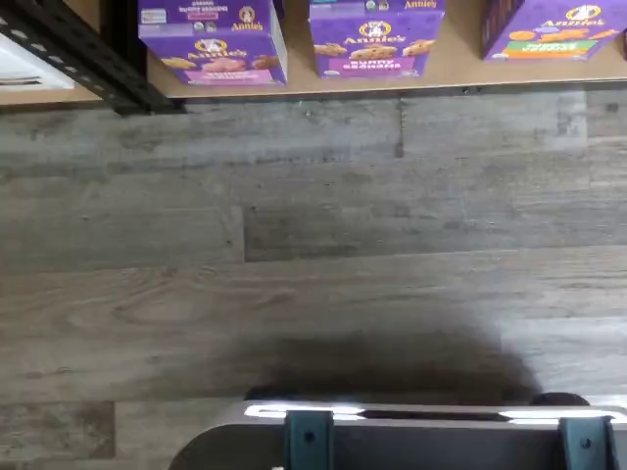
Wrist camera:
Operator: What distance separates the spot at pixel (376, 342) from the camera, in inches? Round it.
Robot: 34 inches
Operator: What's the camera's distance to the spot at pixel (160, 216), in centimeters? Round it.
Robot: 88 centimeters
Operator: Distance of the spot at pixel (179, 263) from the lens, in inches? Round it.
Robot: 35 inches
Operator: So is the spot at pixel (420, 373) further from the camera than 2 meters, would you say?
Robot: no
